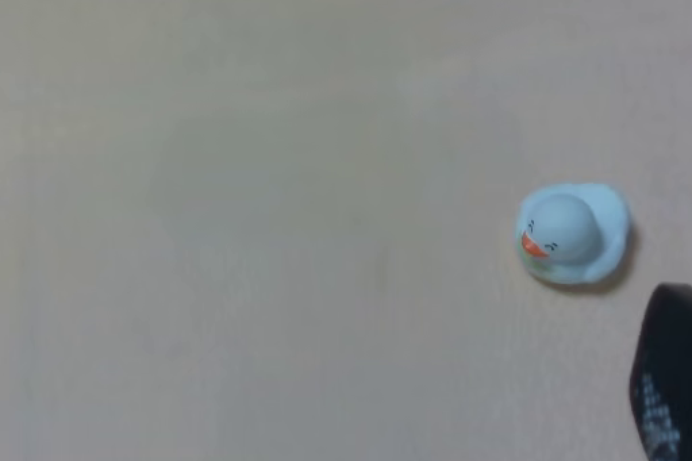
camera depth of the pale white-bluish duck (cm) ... 34.7
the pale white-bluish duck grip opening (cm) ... 4.9
